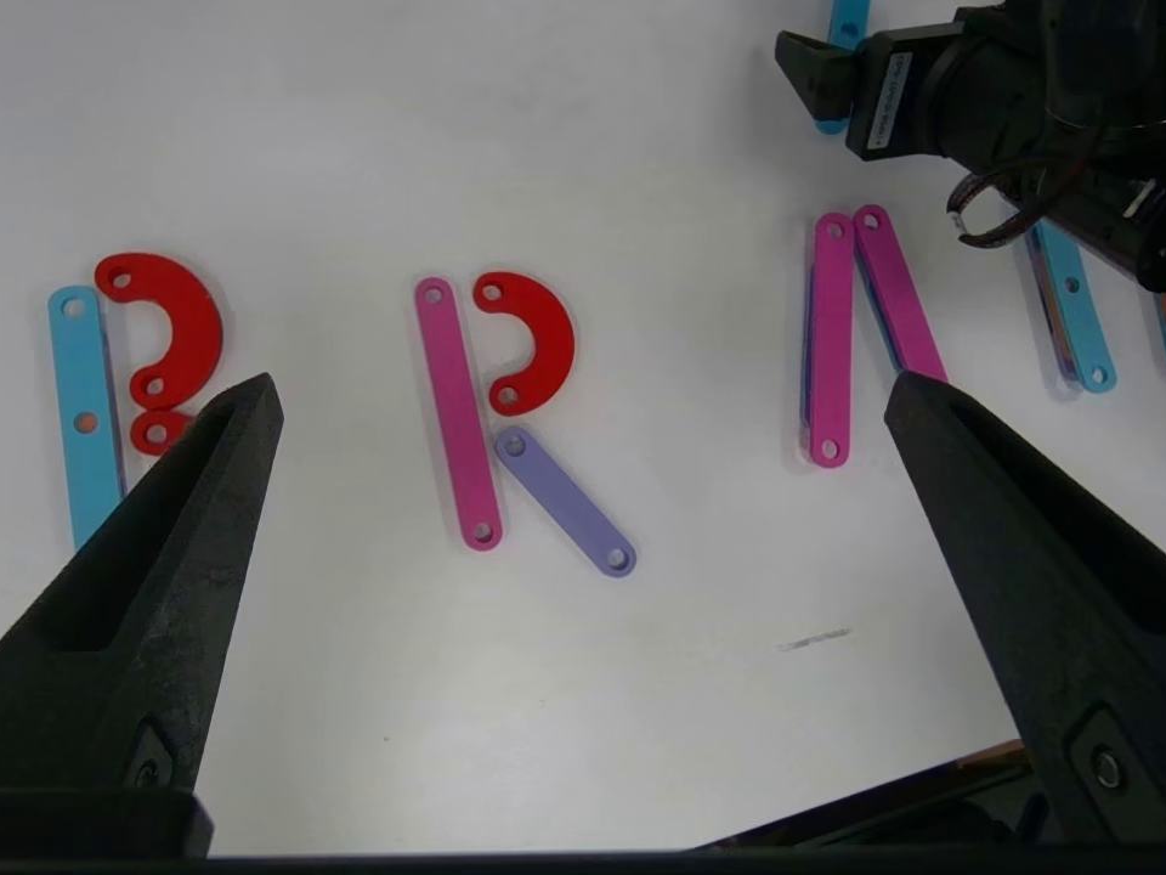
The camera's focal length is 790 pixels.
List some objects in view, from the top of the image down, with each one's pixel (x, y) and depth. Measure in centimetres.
- pink plastic strip: [887, 271]; 40.2 cm
- red curved plastic piece: [521, 297]; 37.6 cm
- red curved plastic piece: [191, 357]; 34.6 cm
- pink plastic strip: [828, 376]; 38.6 cm
- red curved plastic piece: [173, 424]; 34.0 cm
- pink plastic strip: [462, 429]; 36.0 cm
- purple plastic strip: [586, 524]; 36.4 cm

